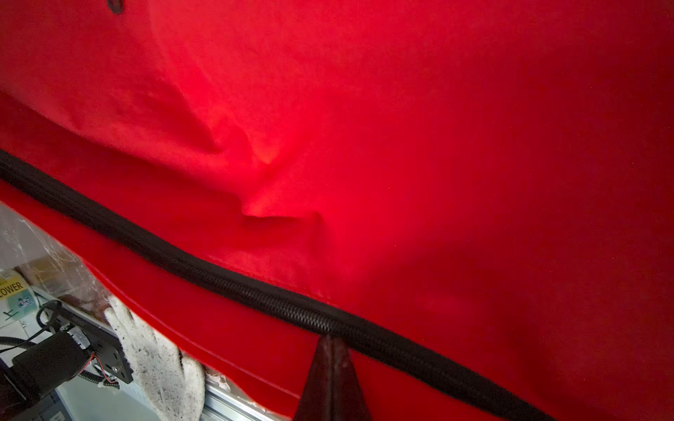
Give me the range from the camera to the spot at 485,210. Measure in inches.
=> Somewhere near 4.0 in.
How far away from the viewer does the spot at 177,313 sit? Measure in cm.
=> 11.3 cm from the camera.
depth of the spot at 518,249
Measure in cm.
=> Somewhere near 10.1 cm.
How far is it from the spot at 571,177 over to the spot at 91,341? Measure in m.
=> That's roughly 0.541 m.
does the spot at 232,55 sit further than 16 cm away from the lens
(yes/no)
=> No
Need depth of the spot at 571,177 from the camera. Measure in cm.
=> The camera is 8.6 cm from the spot at 571,177.
